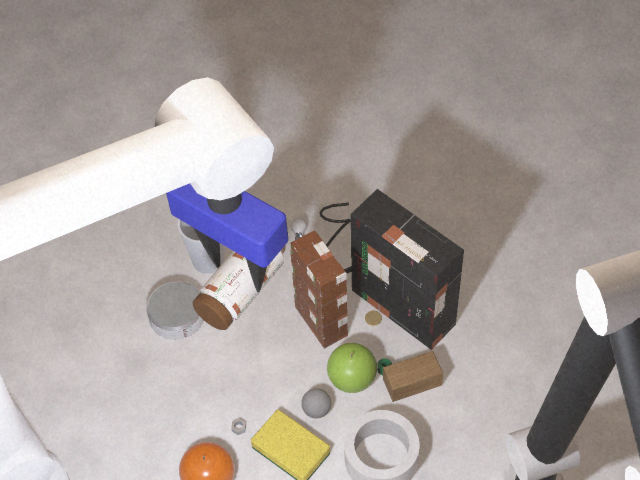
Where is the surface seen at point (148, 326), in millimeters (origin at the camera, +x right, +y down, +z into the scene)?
(-257, 130, 2048)

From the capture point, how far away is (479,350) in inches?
79.15

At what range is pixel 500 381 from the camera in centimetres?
198.2

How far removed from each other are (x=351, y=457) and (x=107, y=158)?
2.025 ft

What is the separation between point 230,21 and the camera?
7.801 ft

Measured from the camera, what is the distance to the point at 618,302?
50.12 inches

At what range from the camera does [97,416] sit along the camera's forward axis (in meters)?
1.97

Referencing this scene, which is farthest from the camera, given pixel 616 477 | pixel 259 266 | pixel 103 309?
pixel 103 309

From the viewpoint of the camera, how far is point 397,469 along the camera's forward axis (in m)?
1.86

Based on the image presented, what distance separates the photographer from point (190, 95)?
1.54 meters

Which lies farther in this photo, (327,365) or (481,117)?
(481,117)

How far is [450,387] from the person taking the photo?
1.98 metres

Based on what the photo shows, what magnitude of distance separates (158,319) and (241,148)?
1.842 ft

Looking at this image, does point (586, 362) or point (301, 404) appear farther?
point (301, 404)

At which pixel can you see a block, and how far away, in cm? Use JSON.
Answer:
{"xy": [412, 376], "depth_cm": 194.4}

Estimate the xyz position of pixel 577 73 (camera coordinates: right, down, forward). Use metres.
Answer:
(0.432, -0.279, 2.292)

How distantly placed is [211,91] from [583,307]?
498 mm

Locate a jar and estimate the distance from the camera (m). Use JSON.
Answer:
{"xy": [230, 291], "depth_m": 1.791}

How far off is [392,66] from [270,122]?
0.23 m
